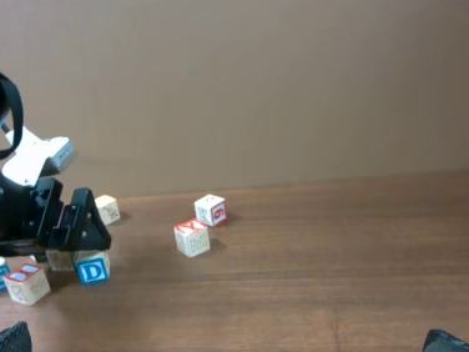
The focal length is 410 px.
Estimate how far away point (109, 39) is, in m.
0.55
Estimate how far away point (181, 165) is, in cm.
62.6
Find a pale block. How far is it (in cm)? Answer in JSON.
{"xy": [192, 236], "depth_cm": 46.4}
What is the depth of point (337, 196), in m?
0.57
